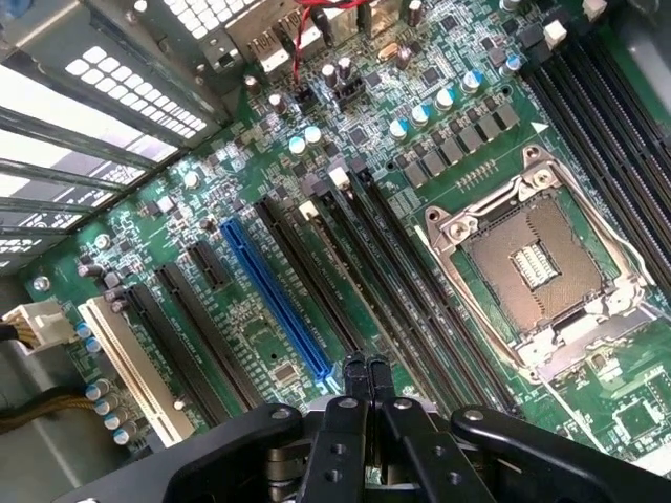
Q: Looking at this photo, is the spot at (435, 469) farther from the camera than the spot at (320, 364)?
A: No
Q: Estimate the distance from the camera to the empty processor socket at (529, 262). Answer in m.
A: The empty processor socket at (529, 262) sits about 0.201 m away.
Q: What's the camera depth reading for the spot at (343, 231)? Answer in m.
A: Looks like 0.202 m.
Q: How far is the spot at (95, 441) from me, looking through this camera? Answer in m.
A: Looks like 0.210 m.
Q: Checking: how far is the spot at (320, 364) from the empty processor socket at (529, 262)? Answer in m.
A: I'd say 0.114 m.
